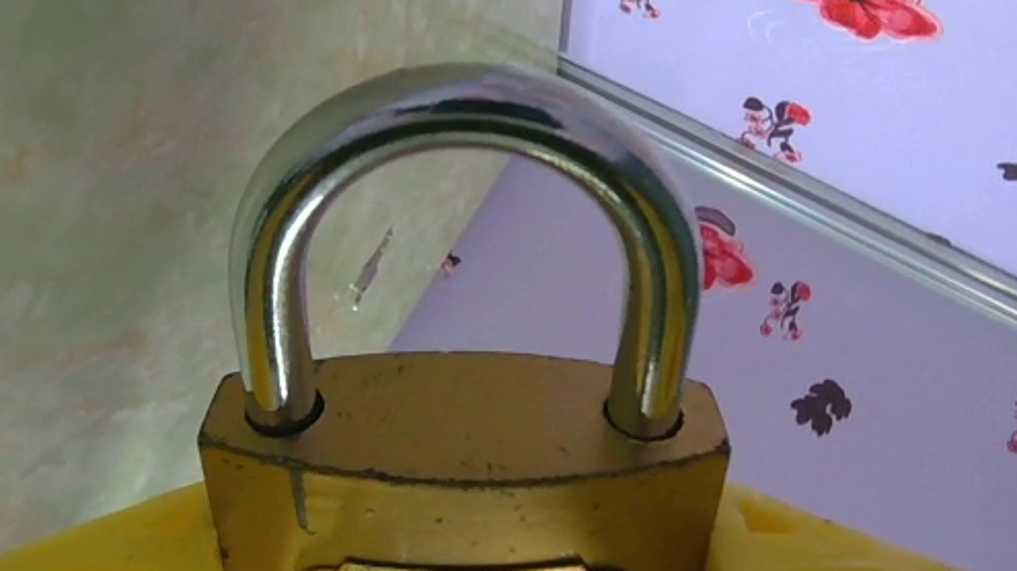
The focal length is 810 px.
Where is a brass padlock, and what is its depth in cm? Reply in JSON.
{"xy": [463, 533], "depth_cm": 6.9}
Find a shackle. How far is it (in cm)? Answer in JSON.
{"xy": [448, 105], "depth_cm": 6.2}
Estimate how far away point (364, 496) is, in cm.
6.8
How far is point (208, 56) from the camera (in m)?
0.310
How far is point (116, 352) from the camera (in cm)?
35.6
